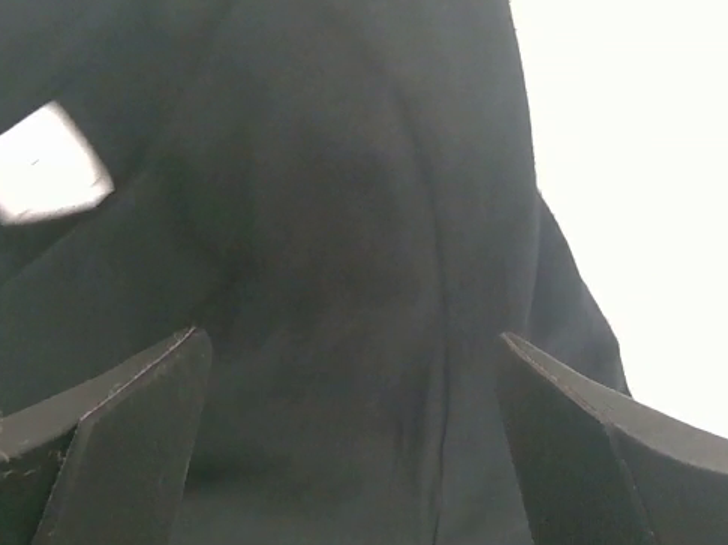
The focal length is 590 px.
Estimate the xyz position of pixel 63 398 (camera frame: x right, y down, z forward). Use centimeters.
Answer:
(-5.0, 2.1, 9.7)

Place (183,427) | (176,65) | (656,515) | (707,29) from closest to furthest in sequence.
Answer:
(656,515) < (183,427) < (176,65) < (707,29)

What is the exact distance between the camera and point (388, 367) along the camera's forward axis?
0.199 m

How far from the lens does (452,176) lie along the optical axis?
0.599 feet

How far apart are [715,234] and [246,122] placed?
173 millimetres

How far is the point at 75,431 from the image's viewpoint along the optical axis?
0.272ft

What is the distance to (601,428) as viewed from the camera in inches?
3.37

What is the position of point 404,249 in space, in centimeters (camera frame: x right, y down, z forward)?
(1.3, -0.7, 18.6)

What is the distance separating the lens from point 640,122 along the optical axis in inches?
7.87

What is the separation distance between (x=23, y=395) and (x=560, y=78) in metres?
0.197

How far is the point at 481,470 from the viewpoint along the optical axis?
8.46 inches

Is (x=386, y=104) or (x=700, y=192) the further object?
(x=700, y=192)

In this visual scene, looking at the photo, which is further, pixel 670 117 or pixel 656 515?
pixel 670 117

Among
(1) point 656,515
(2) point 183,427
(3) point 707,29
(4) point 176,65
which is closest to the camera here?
(1) point 656,515

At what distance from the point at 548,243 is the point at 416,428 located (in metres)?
0.079

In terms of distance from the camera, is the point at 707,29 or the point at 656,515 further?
the point at 707,29

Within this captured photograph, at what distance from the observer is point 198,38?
0.538 feet

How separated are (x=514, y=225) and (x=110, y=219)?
5.00 inches

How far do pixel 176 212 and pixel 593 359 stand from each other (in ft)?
0.512

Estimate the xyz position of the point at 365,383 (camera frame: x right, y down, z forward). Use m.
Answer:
(0.000, 0.038, 0.200)

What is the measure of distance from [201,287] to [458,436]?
0.341 feet

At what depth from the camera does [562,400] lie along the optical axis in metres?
0.101

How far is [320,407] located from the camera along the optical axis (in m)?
0.199
